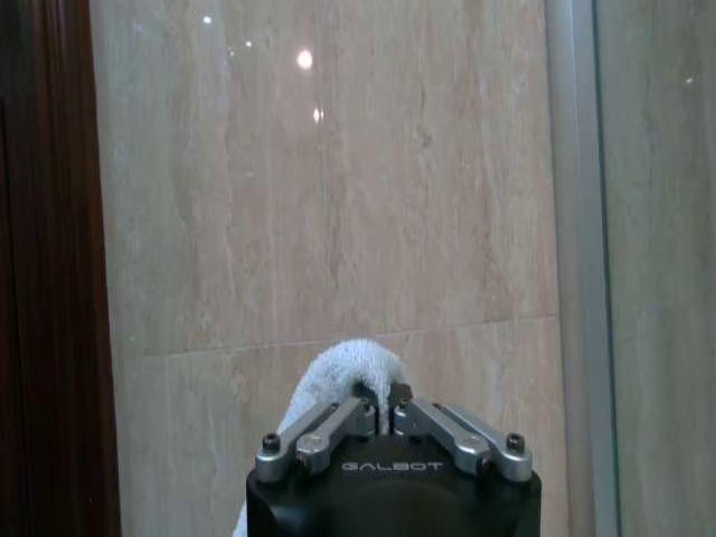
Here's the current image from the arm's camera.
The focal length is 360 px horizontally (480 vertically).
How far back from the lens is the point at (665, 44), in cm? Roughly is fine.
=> about 34cm
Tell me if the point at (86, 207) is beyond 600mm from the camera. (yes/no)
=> no
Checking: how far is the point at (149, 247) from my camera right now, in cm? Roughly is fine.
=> about 38cm
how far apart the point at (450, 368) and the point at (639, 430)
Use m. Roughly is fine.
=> about 0.18m
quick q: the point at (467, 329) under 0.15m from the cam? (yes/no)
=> no
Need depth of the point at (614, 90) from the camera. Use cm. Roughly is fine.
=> about 35cm
